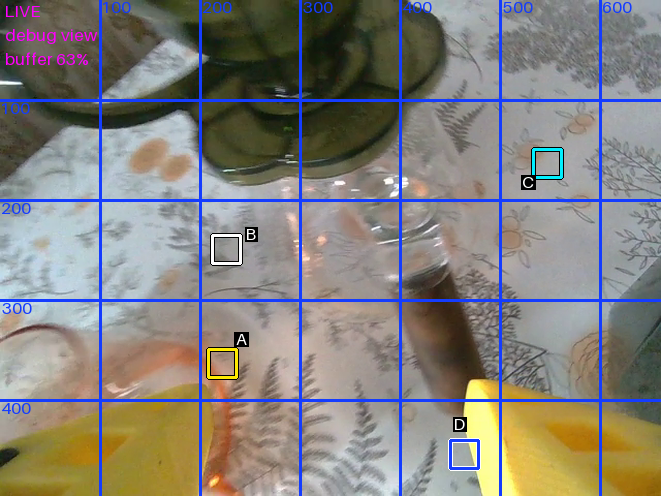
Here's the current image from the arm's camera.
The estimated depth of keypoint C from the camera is 227 mm.
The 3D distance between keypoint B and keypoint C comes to 202 mm.
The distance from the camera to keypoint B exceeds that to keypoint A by 41 mm.
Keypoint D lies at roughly 169 mm from the camera.
